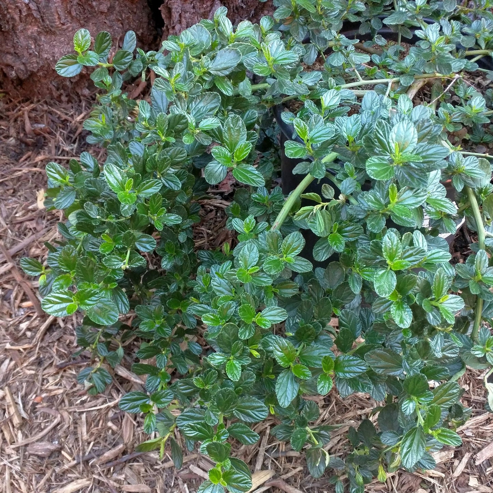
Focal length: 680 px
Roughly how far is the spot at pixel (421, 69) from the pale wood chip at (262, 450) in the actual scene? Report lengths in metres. 0.537 metres.
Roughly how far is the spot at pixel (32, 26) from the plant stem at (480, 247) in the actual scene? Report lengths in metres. 0.784 metres.
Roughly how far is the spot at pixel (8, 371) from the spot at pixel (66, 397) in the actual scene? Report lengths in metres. 0.096 metres.
